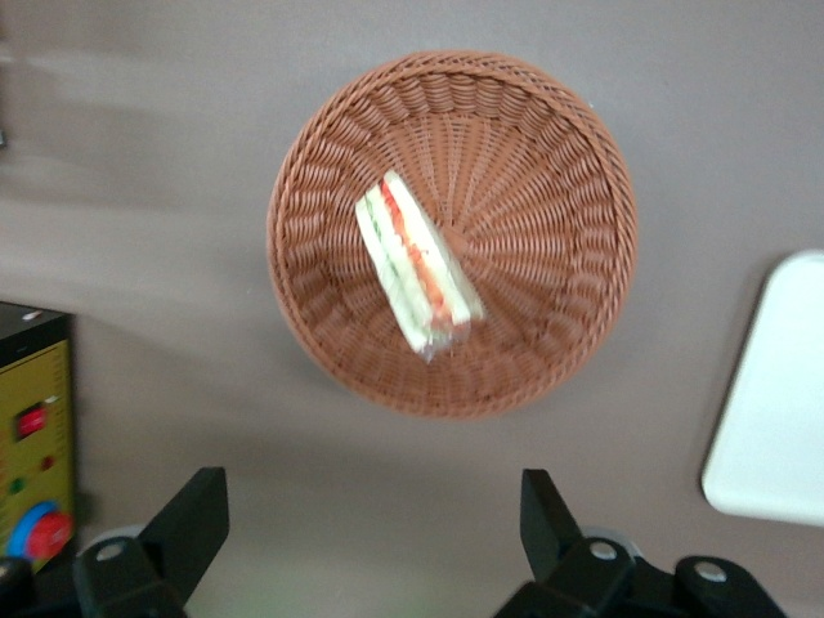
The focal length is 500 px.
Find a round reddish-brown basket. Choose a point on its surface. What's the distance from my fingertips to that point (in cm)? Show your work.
Where the fingertips would meet: pixel (378, 475), depth ≈ 16.3 cm
Round reddish-brown basket: pixel (542, 169), depth ≈ 41.8 cm
Ahead = object depth - fingertip depth = 41.8 - 16.3 = 25.5 cm
Right of the fingertips ≈ 11.9 cm
Down from the fingertips ≈ -17.5 cm
Distance = sqrt(ahead^2 + right^2 + down^2) = sqrt(25.5^2 + 11.9^2 + (-17.5)^2) = 33.1 cm
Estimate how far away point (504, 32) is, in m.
0.40
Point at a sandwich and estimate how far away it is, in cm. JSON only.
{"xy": [416, 268], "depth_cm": 35.8}
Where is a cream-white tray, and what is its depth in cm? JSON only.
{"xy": [778, 413], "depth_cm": 48.1}
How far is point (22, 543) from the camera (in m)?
0.47
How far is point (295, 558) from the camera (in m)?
0.56
